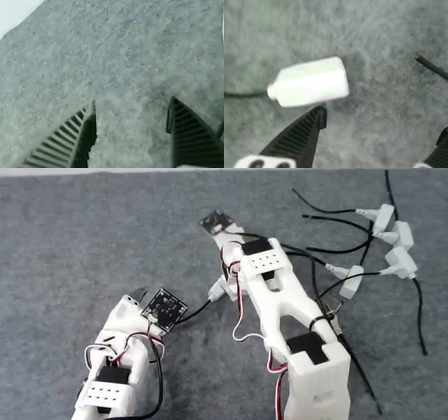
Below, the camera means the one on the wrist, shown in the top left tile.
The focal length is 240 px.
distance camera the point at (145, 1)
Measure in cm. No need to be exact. About 25 cm from the camera.
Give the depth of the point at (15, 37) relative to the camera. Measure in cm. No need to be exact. Looks like 37 cm.
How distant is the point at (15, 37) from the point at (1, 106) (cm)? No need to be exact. roughly 11 cm
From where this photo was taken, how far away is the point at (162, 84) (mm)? Roughly 200 mm.
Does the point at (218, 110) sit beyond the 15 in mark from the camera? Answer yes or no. No
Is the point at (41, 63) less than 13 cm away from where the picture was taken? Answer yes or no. No
